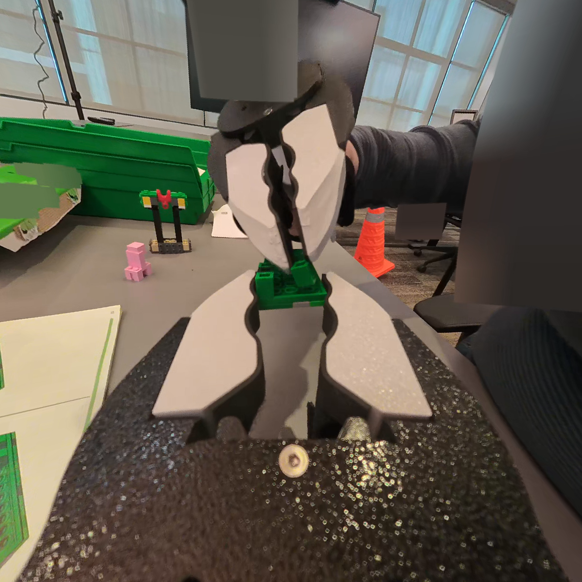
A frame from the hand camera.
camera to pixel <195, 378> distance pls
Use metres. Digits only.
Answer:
0.07
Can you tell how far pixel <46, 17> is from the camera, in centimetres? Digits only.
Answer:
253
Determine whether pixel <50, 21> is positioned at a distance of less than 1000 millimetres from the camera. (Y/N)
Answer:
N
